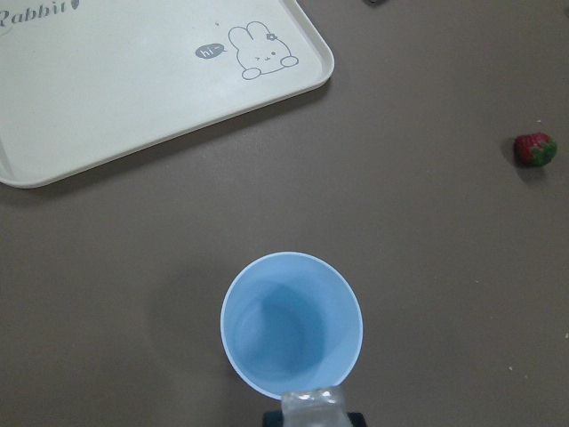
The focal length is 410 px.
**Question:** Along the viewing direction, how far away is the spot at pixel (548, 312)?
**Answer:** About 33.8 cm.

**Question:** Which is at less depth: the spot at pixel (208, 140) or the spot at pixel (345, 348)?
**Answer:** The spot at pixel (345, 348).

**Question:** Give me the range from the camera to the spot at pixel (434, 273).
**Answer:** About 33.6 cm.

**Question:** camera to the spot at pixel (410, 293) distance pls
**Answer:** About 32.5 cm.

**Question:** If I'm looking through this camera, how far away is the spot at pixel (78, 221)?
**Answer:** About 30.4 cm.

